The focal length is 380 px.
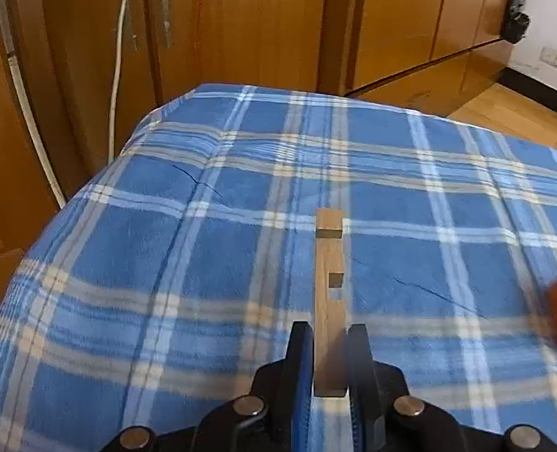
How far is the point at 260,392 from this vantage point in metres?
0.083

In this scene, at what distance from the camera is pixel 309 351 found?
106mm

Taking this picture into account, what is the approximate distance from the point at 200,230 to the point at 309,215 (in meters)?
0.065

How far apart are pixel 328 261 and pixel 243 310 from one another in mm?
58

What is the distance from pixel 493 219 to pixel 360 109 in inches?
6.07

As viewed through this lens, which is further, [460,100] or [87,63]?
[460,100]

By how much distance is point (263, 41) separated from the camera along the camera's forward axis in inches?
25.53

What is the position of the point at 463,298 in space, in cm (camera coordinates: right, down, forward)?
(9.7, 3.8, 17.8)

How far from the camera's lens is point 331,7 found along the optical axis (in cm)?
66.9

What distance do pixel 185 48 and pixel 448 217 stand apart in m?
0.566

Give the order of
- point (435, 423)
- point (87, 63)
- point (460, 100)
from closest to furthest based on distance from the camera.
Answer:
point (435, 423) → point (87, 63) → point (460, 100)

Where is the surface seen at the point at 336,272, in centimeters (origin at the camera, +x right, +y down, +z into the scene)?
(2.1, 1.7, 13.4)

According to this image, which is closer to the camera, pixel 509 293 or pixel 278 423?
pixel 278 423

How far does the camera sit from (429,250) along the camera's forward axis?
0.203m

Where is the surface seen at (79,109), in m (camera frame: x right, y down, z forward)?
(-0.506, -0.289, 0.817)

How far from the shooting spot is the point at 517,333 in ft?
0.526

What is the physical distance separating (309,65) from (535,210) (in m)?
0.637

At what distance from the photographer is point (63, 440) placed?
0.409 ft

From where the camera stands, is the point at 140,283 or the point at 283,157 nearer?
the point at 140,283

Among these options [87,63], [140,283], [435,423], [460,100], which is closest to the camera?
[435,423]

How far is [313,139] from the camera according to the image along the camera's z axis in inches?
11.03

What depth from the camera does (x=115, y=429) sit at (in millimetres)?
132

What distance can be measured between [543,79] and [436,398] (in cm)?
222.1
